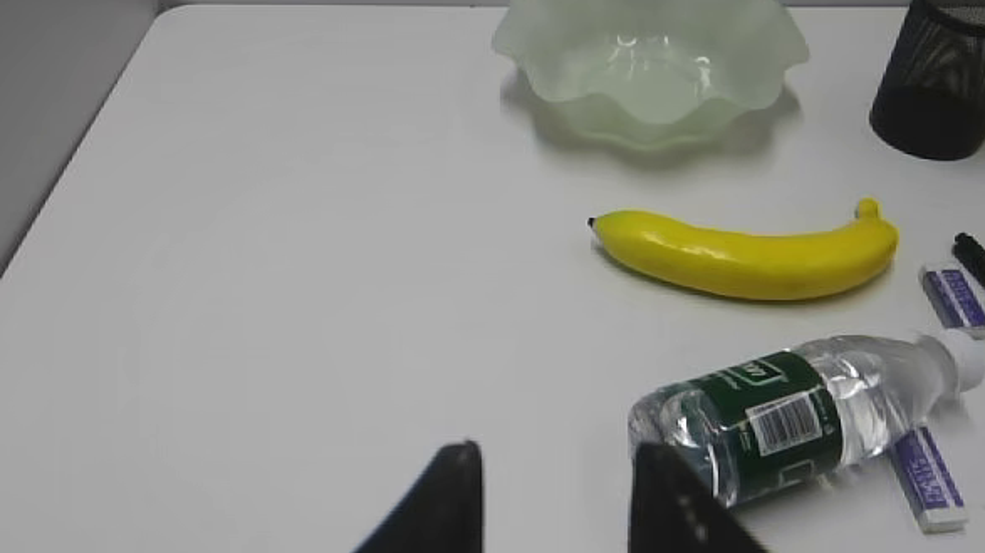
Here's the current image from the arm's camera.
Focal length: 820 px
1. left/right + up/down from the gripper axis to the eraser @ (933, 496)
Right 17.9 cm and down 15.7 cm
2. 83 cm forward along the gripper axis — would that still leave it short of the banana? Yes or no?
No
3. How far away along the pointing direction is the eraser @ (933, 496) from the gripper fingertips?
22.2 cm
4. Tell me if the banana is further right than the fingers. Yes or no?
Yes
